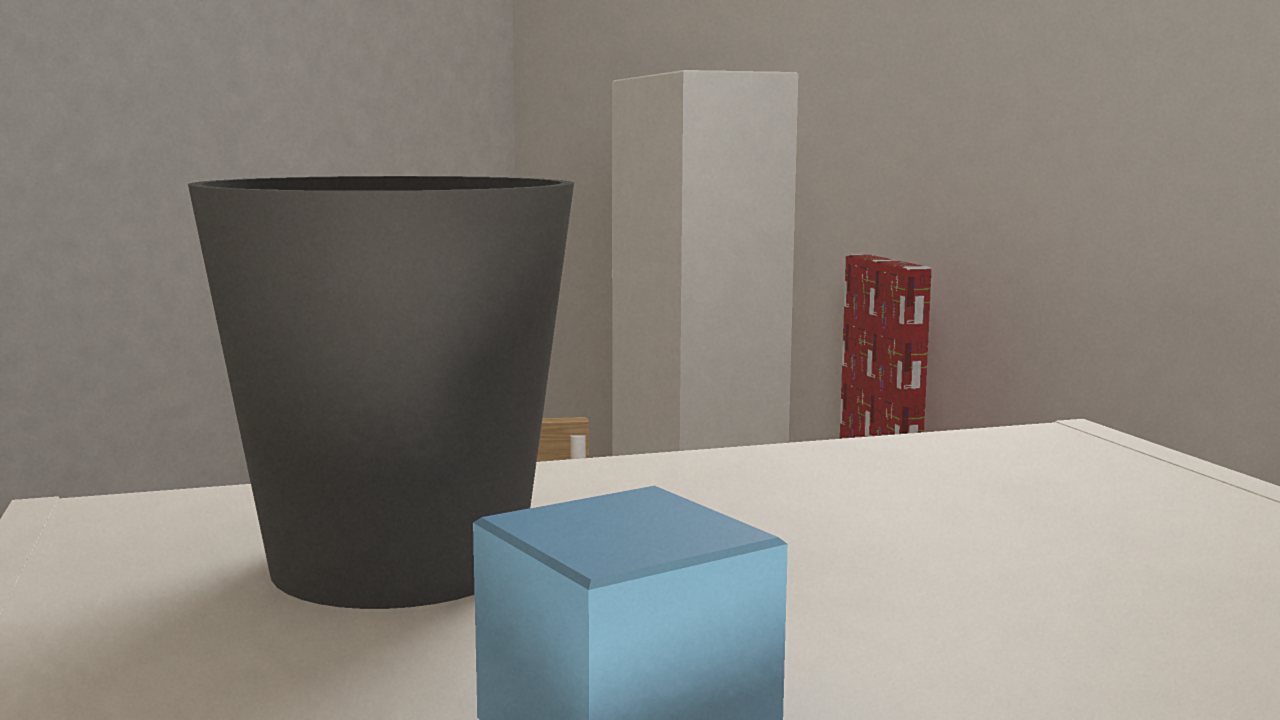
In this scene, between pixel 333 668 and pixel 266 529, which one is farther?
pixel 266 529

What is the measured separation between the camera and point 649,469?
1.348ft

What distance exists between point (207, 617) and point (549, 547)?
4.54 inches

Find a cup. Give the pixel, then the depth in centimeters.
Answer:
(384, 367), 27.2 centimeters

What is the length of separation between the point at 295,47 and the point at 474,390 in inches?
140.30

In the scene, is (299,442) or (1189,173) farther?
(1189,173)

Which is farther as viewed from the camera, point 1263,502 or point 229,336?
point 1263,502

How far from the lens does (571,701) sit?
0.202 m

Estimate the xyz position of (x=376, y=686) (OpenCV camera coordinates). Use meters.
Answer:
(-0.053, 0.066, 0.250)

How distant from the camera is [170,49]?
3282 mm

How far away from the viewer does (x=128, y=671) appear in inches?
10.09

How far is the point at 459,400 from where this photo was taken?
28.0cm

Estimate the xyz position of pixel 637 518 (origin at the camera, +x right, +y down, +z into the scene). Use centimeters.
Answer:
(0.0, 2.9, 22.6)

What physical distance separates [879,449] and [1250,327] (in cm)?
291.9

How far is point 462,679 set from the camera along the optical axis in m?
0.253

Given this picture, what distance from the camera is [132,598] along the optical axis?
296 millimetres

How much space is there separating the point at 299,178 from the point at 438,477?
0.334 ft

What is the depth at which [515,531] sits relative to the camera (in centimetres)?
21.9
